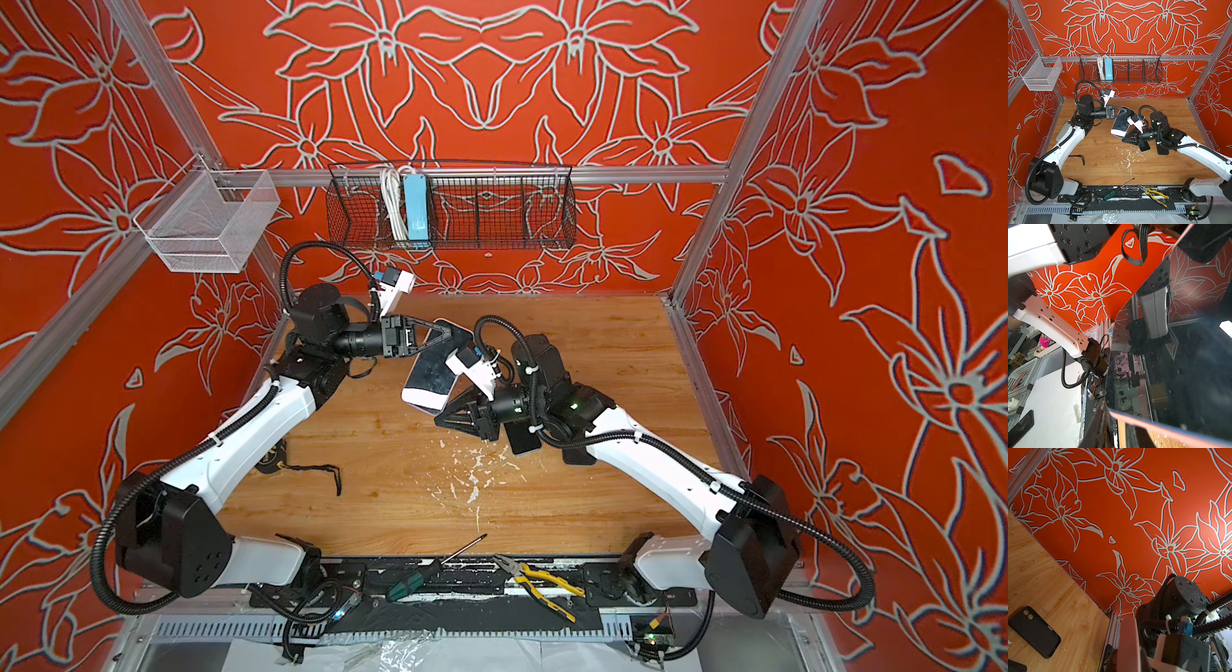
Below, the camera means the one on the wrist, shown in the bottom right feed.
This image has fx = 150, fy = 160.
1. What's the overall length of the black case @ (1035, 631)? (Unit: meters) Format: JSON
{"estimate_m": 0.152}
